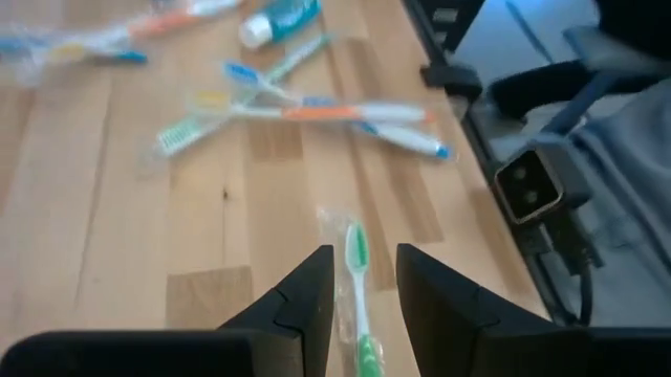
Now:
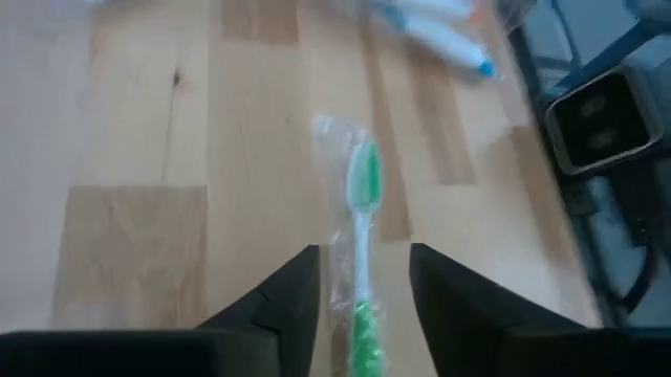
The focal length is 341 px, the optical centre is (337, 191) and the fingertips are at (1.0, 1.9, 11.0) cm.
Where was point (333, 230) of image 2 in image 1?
[338, 285]
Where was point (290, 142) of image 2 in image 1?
[303, 228]
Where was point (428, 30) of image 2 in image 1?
[394, 134]
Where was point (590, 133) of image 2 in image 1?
[524, 192]
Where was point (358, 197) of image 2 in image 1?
[352, 262]
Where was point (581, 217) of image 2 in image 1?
[535, 256]
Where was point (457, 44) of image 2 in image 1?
[418, 139]
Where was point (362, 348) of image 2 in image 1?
[365, 367]
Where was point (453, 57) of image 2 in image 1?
[416, 148]
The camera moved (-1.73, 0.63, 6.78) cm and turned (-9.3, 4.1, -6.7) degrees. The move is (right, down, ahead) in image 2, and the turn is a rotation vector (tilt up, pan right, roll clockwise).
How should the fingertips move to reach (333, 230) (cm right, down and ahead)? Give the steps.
Same point in image 1: (338, 285)
Lens distortion: small
Corrected for the turn = (338, 285) rotated by (9.3, -4.1, 6.7) degrees = (306, 226)
Parallax in x = 306 - 333 = -27 px
Pixels from centre = 306 - 337 = -31 px
Depth = (focal length * move right - pixels from centre * move ahead) / parallax = (341 * (-1.73) - (-31) * 6.78) / (-27) = (-589.93 - (-210.18)) / (-27) = -379.75 / (-27) = 14.1 cm
Right of the camera = (x - centre x) * depth / focal length = (333 - 337) * 14.1 / 341 = -0.2 cm
Down from the camera = (y - centre y) * depth / focal length = (230 - 191) * 14.1 / 341 = 1.6 cm
Offset = (right, down, depth) - fingertips = (-0.2, 1.6, 14.1) - (1.0, 1.9, 11.0) = (-1.2, -0.3, 3.1) cm
Between the fingers? no
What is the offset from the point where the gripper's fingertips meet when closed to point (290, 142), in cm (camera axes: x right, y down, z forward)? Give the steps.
Same point in image 1: (303, 228)
Lens distortion: small
Corrected for the turn = (303, 228) rotated by (9.3, -4.1, 6.7) degrees = (277, 167)
Parallax in y = 167 - 142 = 25 px
Pixels from centre = 167 - 191 = -24 px
Depth = (focal length * move down - pixels from centre * move ahead) / parallax = (341 * 0.63 - (-24) * 6.78) / 25 = (214.83 - (-162.72)) / 25 = 377.55 / 25 = 15.1 cm
Right of the camera = (x - centre x) * depth / focal length = (290 - 337) * 15.1 / 341 = -2.1 cm
Down from the camera = (y - centre y) * depth / focal length = (142 - 191) * 15.1 / 341 = -2.2 cm
Offset = (right, down, depth) - fingertips = (-2.1, -2.2, 15.1) - (1.0, 1.9, 11.0) = (-3.1, -4.1, 4.1) cm
Between the fingers? no
